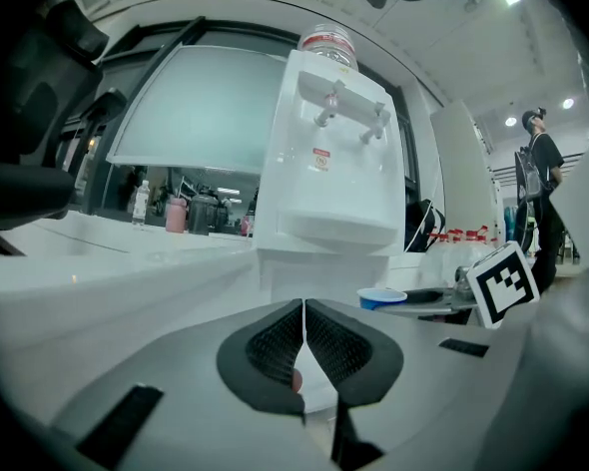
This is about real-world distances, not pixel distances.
Calculate the distance from the point at (429, 282) to the point at (272, 354).

109.2 cm

how far apart the point at (230, 115) and the point at (411, 260)

150.0 cm

What's the depth to the point at (429, 282)?

72.3 cm

